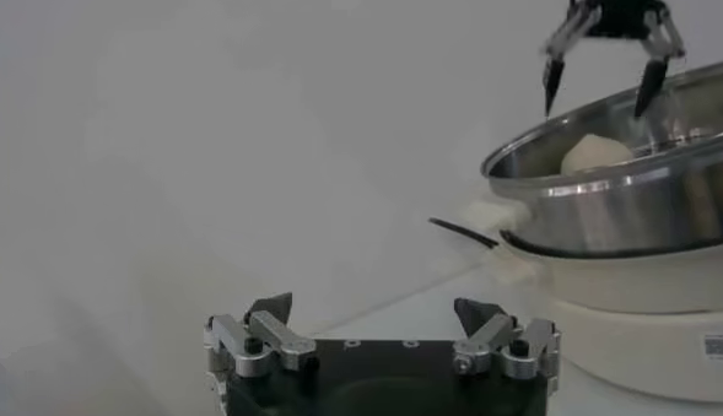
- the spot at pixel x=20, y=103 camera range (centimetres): 53
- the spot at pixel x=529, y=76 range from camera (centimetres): 67
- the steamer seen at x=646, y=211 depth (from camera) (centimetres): 30
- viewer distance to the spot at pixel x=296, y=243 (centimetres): 66
